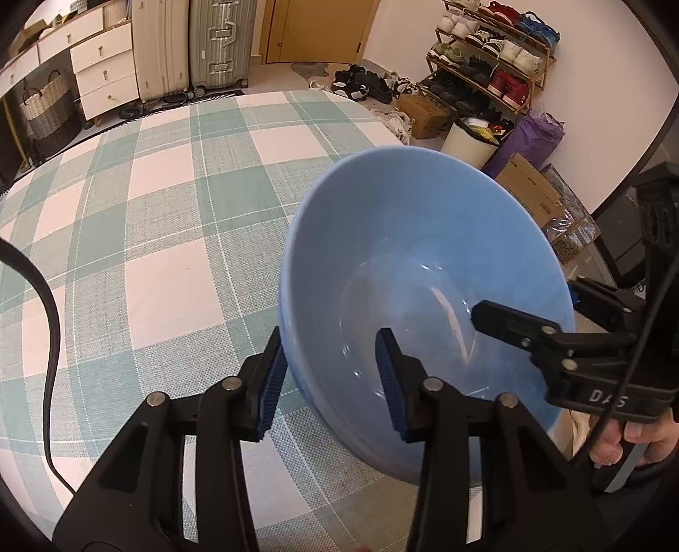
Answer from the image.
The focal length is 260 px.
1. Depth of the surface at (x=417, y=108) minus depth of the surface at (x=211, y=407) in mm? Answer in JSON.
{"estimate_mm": 1236}
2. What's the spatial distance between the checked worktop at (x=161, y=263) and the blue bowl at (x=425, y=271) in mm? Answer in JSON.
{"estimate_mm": 214}
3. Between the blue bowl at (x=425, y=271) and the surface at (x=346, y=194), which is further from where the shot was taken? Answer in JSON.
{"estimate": "blue bowl at (x=425, y=271)"}
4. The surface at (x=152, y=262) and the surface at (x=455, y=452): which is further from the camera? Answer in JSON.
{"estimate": "surface at (x=152, y=262)"}
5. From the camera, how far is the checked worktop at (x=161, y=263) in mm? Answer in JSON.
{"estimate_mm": 188}
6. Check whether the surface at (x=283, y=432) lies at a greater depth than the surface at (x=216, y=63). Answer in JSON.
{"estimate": false}
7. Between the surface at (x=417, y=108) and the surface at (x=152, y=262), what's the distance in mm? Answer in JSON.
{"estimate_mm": 1610}
